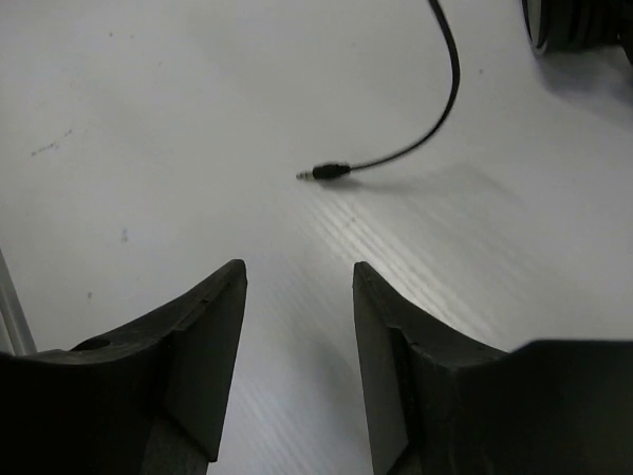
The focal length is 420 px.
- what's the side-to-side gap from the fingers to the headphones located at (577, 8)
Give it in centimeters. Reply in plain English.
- I need to move sideways to line up with the headphones located at (577, 8), and the move is 10.6 cm right.
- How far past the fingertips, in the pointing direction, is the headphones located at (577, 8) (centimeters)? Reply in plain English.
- In the pointing direction, the distance still to close between the jaws and the headphones located at (577, 8) is 8.1 cm.
